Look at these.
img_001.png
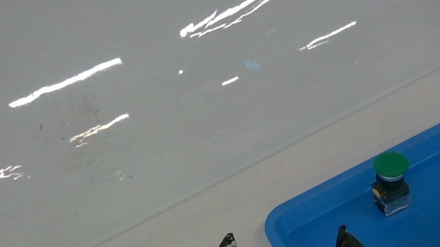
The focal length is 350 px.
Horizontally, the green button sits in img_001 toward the right.
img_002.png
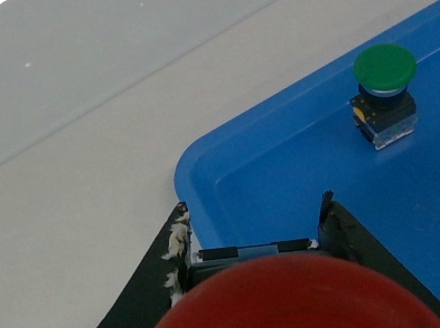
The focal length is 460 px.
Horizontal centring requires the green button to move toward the left.
